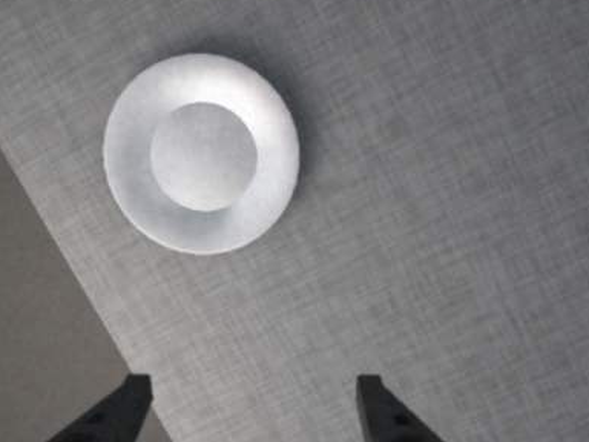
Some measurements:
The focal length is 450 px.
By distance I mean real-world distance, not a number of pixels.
Point (x=499, y=220) and point (x=210, y=57) sit about 0.28 metres from each other.
The distance from the camera to point (x=210, y=57) is 0.36 metres.
Relative to the camera, the plate at (x=201, y=154) sits at a depth of 0.39 metres.
As for point (x=78, y=292) and point (x=312, y=65), the farther away is point (x=78, y=292).
The depth of point (x=499, y=220) is 0.39 metres.
The plate at (x=201, y=154) lies at a distance from point (x=78, y=292) of about 0.92 metres.
